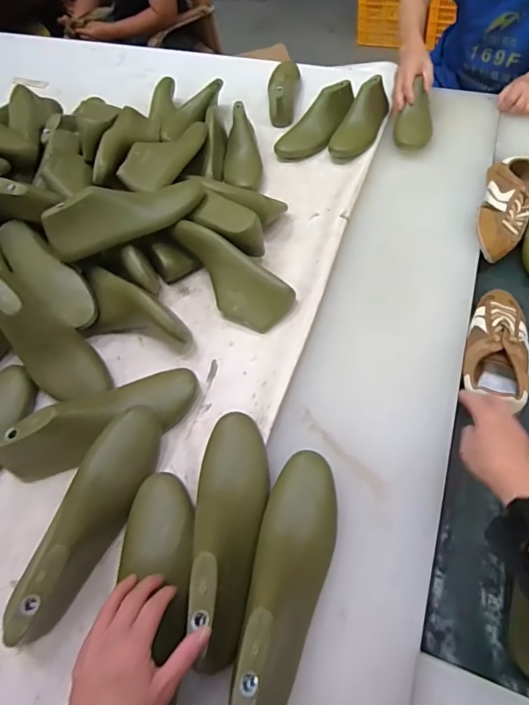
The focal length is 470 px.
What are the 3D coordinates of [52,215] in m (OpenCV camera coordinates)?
(-0.314, -0.213, 0.708)

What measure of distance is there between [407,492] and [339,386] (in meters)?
0.160

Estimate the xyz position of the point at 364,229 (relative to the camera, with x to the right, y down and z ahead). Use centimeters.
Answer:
(18.4, -22.9, 80.9)

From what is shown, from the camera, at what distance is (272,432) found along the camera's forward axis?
0.660 m

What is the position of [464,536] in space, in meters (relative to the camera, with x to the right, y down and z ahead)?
(0.252, 0.218, 0.615)

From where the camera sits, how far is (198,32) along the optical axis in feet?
6.009

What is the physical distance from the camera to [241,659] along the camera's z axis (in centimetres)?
48.3

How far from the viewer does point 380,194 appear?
840 mm

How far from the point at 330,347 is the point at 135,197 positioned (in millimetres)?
386

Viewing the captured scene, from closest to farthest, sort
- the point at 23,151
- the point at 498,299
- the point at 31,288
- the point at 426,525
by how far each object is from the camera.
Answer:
1. the point at 426,525
2. the point at 498,299
3. the point at 31,288
4. the point at 23,151

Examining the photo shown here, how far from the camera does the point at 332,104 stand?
923 millimetres

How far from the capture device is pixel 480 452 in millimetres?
479

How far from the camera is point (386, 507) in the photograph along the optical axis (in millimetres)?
593

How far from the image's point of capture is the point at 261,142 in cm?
99.5

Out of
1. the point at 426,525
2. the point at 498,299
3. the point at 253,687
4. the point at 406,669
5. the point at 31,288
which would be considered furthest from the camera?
the point at 31,288

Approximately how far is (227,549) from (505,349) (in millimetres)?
432

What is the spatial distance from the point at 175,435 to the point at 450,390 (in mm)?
382

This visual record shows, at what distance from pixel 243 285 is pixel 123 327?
0.208m

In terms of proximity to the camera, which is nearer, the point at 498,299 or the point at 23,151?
the point at 498,299

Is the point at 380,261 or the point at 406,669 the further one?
the point at 380,261

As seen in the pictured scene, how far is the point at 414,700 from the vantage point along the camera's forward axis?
51.6cm

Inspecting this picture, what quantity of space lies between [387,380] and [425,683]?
321 mm

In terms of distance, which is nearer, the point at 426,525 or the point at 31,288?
the point at 426,525
